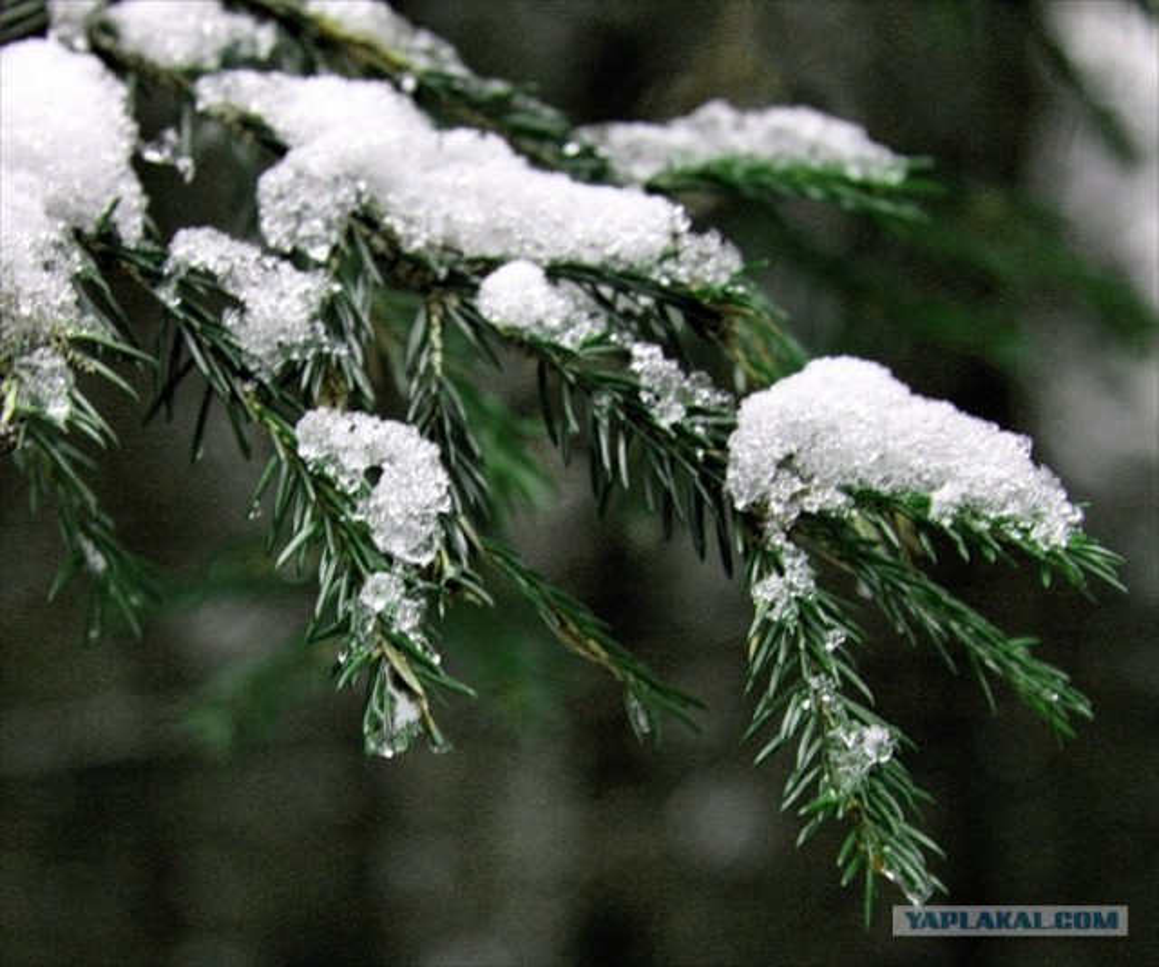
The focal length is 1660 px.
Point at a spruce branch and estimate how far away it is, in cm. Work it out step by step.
Position in the image: (795, 185)
Opposite edges: (658, 174), (929, 192)
Size in the image = √((929 − 658)² + (192 − 174)²) = 272 px
Real size ≈ 7.6 cm
Distance = focal length × real size / size in the image = 1660 × 7.6 / 272 = 46.4 cm
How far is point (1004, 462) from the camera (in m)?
0.34
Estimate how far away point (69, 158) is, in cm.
39.5
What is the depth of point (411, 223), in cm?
40.6
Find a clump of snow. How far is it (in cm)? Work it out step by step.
Position in the image: (444, 185)
Opposite edges: (201, 105), (737, 265)
Size in the image = √((737 − 201)² + (265 − 105)²) = 559 px
Real size ≈ 13.8 cm
Distance = focal length × real size / size in the image = 1660 × 13.8 / 559 = 41.0 cm
